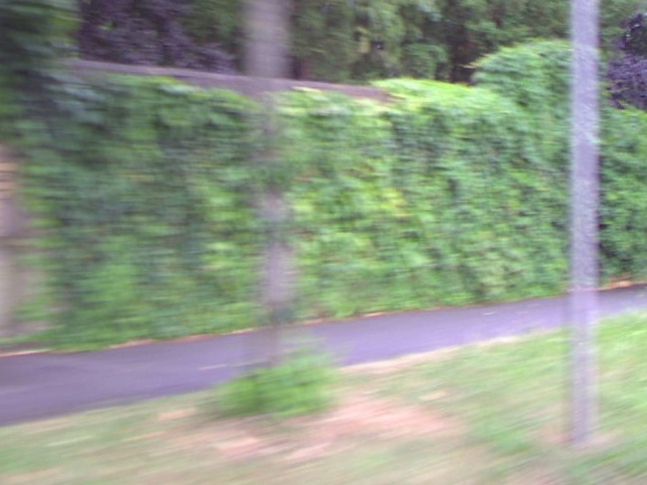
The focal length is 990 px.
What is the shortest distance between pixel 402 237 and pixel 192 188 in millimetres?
3596

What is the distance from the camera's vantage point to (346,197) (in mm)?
11525

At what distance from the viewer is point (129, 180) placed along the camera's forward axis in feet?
29.2

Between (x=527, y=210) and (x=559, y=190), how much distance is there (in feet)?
2.15

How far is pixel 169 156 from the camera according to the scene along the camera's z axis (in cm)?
955

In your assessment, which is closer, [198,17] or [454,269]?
[454,269]

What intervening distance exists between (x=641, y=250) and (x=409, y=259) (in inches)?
247

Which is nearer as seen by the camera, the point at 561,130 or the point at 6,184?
the point at 6,184

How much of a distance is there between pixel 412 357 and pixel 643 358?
66.5 inches

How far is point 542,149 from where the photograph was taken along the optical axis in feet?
48.6

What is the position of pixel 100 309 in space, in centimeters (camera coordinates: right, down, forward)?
(-191, 58, 839)

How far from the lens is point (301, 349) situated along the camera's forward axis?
886 cm

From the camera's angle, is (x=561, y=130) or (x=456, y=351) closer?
(x=456, y=351)

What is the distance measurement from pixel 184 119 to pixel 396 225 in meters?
3.83

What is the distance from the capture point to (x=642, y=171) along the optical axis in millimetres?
17013

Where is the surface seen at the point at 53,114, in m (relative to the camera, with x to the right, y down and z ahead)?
(-2.30, -1.05, 8.17)

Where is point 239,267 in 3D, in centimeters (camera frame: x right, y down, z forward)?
(-84, 24, 990)

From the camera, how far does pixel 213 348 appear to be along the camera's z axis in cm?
854

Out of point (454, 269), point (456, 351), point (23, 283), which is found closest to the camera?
point (23, 283)

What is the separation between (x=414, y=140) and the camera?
12.7 meters

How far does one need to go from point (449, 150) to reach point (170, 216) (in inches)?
198

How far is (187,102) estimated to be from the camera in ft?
31.0

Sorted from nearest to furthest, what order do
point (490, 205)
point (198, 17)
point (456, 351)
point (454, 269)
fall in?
1. point (456, 351)
2. point (454, 269)
3. point (490, 205)
4. point (198, 17)
